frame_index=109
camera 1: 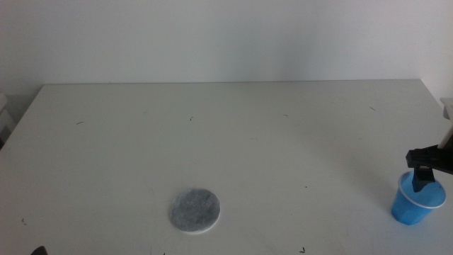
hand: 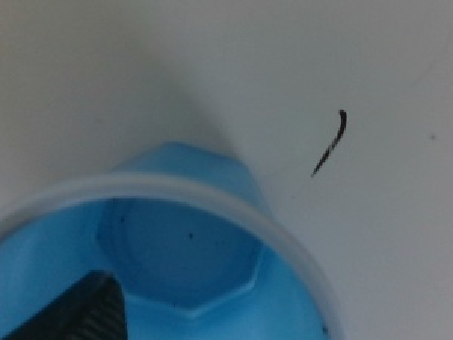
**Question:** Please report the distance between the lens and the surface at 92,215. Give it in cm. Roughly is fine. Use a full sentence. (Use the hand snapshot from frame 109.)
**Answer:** From where the picture was taken, the surface at 92,215 is about 19 cm away.

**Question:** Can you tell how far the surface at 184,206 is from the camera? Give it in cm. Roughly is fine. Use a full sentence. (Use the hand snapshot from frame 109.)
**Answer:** The distance between the lens and the surface at 184,206 is 19 cm.

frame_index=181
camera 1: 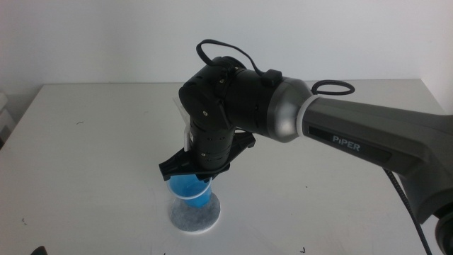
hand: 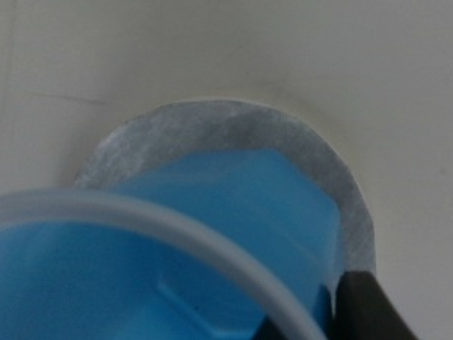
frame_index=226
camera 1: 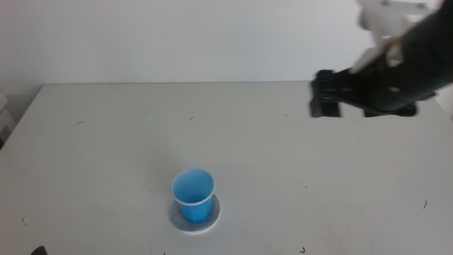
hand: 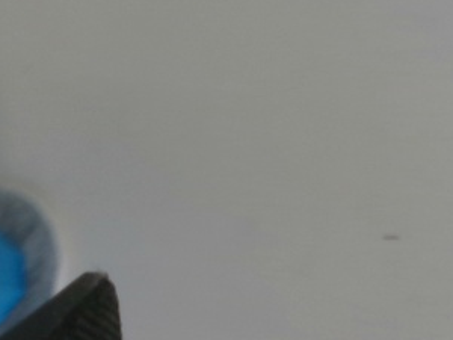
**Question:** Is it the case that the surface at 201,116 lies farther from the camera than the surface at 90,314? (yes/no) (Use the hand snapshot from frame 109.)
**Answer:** yes

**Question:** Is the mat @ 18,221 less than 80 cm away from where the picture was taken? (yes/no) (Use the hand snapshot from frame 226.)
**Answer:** yes

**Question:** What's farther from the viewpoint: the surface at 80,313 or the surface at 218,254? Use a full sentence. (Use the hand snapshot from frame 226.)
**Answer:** Measured from the camera, the farther of the surface at 80,313 and the surface at 218,254 is the surface at 218,254.

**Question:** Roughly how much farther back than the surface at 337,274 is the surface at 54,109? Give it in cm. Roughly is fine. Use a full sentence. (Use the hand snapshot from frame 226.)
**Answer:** Depth-wise, the surface at 54,109 exceeds the surface at 337,274 by 5 cm.

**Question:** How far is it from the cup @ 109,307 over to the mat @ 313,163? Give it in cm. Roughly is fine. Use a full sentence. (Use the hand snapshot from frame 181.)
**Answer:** The distance from the cup @ 109,307 to the mat @ 313,163 is 6 cm.

